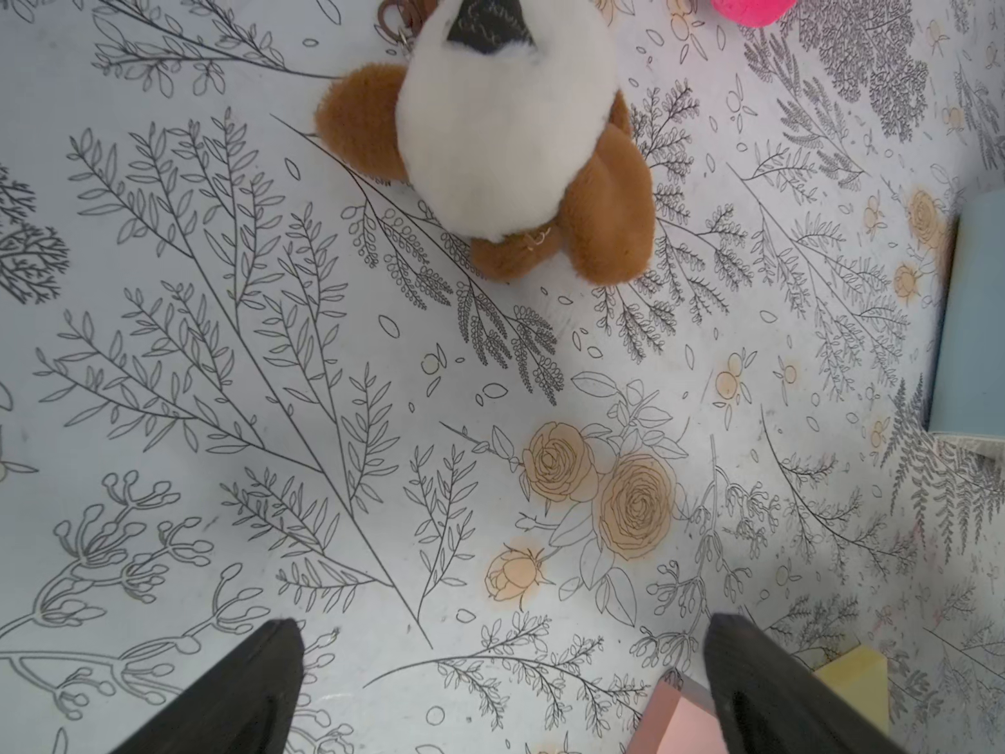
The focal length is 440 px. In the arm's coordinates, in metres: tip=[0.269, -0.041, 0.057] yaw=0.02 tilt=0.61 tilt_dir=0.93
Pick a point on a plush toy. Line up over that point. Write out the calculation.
Plush toy: pixel (499, 122)
Spot straight below the gripper: (437, 558)
Gap right in the picture ≈ 0.005 m
Gap up in the picture ≈ 0.112 m
Picture right, in the arm's axes = (cos(yaw), sin(yaw)) = (cos(0.02), sin(0.02)) = (1.000, 0.020)
Picture up, in the arm's axes = (-sin(yaw), cos(yaw)) = (-0.020, 1.000)
Move = gap right * picture right + gap up * picture up = 0.005 * (1.000, 0.020) + 0.112 * (-0.020, 1.000) = (0.003, 0.112) m
Target = tip + move = (0.269, -0.041) + (0.003, 0.112) = (0.272, 0.071) m
Distance to move = sqrt(0.003^2 + 0.112^2) = 0.112 m
Already lined up (within 0.02 m)? 0.112 >= 0.02, so no
